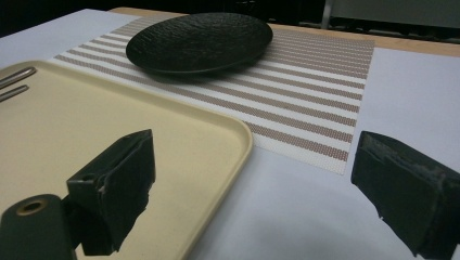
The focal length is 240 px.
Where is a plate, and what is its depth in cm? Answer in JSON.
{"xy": [200, 42], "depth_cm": 35.8}
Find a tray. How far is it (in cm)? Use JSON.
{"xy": [77, 111], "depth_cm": 25.9}
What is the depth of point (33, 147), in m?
0.22
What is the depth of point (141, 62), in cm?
30.5
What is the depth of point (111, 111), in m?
0.26
